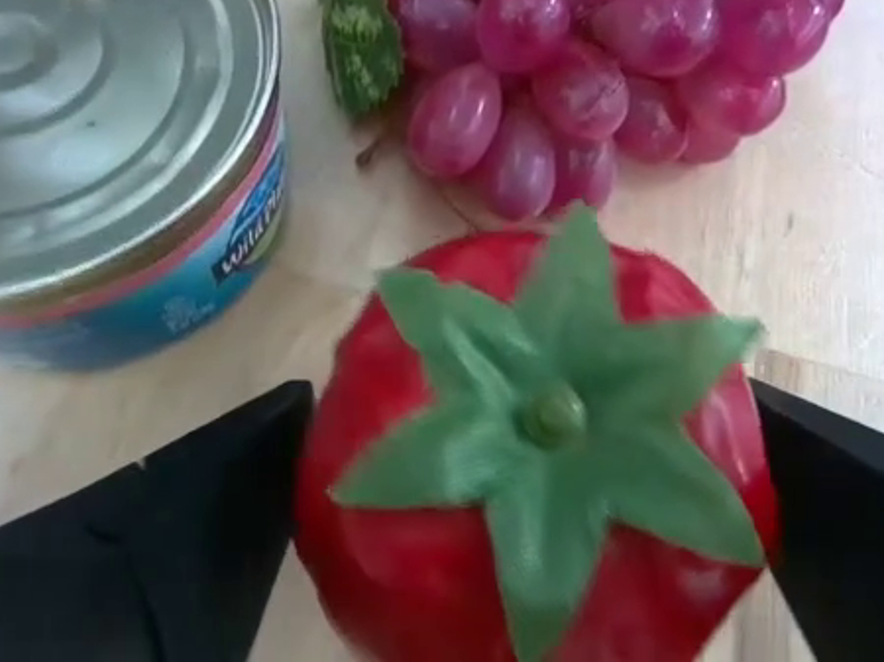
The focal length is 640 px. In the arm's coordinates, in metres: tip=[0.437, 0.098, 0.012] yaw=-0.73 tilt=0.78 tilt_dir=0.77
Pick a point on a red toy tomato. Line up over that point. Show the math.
Red toy tomato: at (417, 560)
Where the gripper would land: (530, 411)
Offset right in the image ≈ -0.018 m
Offset up in the image ≈ -0.025 m
Image right, in the arm's axes = (cos(yaw), sin(yaw)) = (cos(-0.73), sin(-0.73)) = (0.745, -0.667)
Image up, in the arm's axes = (-sin(yaw), cos(yaw)) = (0.667, 0.745)
Move = offset right · image right + offset up · image up = -0.018 · (0.745, -0.667) + (-0.025) · (0.667, 0.745) = (-0.030, -0.007) m
Target = tip + move = (0.437, 0.098) + (-0.030, -0.007) = (0.407, 0.091) m
Length of the move = √((-0.030)² + (-0.007)²) = 0.031 m
Lined up before the move (within 0.02 m)? 0.031 ≥ 0.02, so no
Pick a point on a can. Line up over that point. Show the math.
Can: at (63, 118)
Where the gripper would land: (530, 411)
Offset right in the image ≈ -0.074 m
Offset up in the image ≈ 0.037 m
Image right, in the arm's axes = (cos(yaw), sin(yaw)) = (cos(-0.73), sin(-0.73)) = (0.745, -0.667)
Image up, in the arm's axes = (-sin(yaw), cos(yaw)) = (0.667, 0.745)
Move = offset right · image right + offset up · image up = -0.074 · (0.745, -0.667) + 0.037 · (0.667, 0.745) = (-0.030, 0.077) m
Target = tip + move = (0.437, 0.098) + (-0.030, 0.077) = (0.407, 0.175) m
Length of the move = √((-0.030)² + 0.077²) = 0.083 m
Lined up before the move (within 0.02 m)? 0.083 ≥ 0.02, so no
